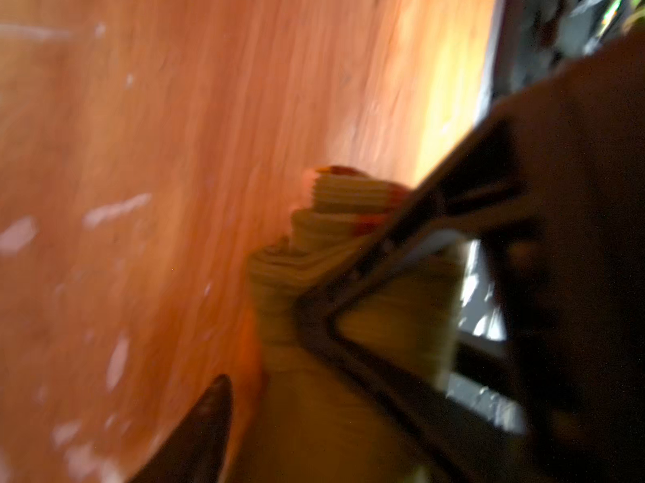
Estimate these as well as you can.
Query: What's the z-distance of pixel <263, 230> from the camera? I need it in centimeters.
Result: 10.4
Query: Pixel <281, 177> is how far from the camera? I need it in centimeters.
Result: 10.5
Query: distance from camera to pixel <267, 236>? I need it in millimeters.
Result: 105
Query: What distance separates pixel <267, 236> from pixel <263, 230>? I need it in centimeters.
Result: 0.3
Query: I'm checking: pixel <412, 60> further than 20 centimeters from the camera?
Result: no
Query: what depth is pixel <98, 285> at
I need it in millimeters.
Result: 82
